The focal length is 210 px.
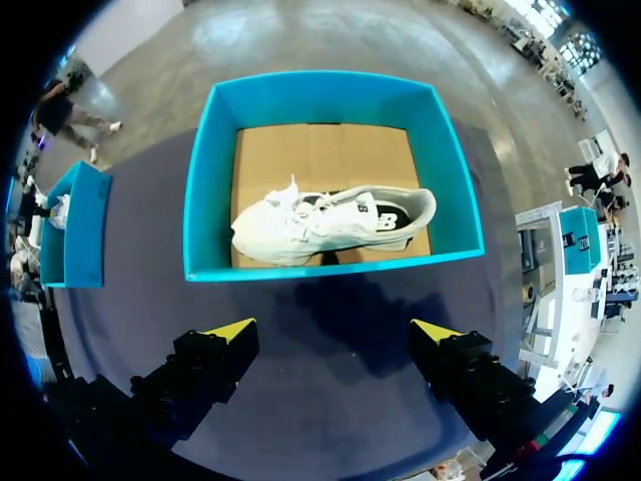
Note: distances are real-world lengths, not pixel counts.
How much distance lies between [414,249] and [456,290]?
0.13 metres

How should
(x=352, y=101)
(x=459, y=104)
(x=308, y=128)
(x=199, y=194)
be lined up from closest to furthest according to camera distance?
(x=199, y=194) < (x=352, y=101) < (x=308, y=128) < (x=459, y=104)

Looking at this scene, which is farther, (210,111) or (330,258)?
(330,258)

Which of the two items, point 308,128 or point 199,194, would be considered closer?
point 199,194

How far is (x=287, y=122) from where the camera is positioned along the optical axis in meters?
0.36

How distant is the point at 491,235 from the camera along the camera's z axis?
1.298 ft

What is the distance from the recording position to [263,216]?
275 millimetres

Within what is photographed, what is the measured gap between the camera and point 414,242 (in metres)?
0.36

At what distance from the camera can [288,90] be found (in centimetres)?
26.9

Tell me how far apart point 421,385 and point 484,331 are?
19.2cm

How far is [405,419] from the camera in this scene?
0.32 m

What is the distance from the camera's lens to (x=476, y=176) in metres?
0.41

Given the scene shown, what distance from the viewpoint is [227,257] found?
0.32 metres

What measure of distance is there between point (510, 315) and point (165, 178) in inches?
34.64

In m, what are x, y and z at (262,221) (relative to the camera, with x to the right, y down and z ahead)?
(-0.097, -0.033, 0.272)

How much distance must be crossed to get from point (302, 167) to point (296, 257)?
170 millimetres

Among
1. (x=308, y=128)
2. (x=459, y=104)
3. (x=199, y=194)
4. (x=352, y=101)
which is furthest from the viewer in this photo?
(x=459, y=104)

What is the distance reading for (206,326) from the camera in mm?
308

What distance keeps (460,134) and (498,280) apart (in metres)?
0.38

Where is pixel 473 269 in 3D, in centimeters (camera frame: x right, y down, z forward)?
(29.5, 4.8, 37.8)

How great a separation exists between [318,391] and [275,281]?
0.713 feet

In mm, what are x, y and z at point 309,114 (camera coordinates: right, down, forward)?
(-46, -248, 340)

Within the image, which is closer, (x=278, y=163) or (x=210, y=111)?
(x=210, y=111)
